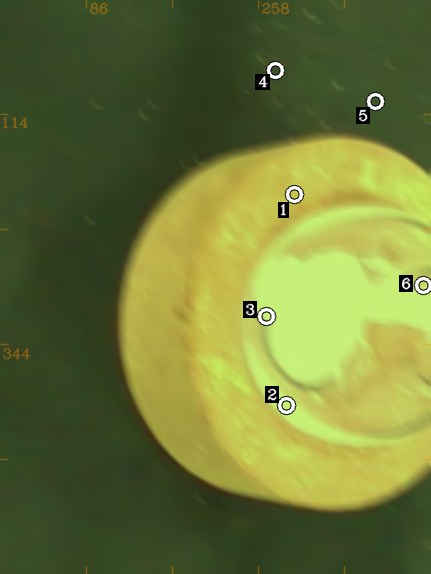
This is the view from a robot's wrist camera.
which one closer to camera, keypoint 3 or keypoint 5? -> keypoint 3
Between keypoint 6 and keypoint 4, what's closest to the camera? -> keypoint 6
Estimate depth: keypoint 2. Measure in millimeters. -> 270
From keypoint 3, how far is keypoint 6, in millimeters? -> 33
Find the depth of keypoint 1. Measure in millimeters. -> 272
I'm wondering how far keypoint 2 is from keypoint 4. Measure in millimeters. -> 83
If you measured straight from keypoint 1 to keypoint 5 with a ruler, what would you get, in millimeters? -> 62
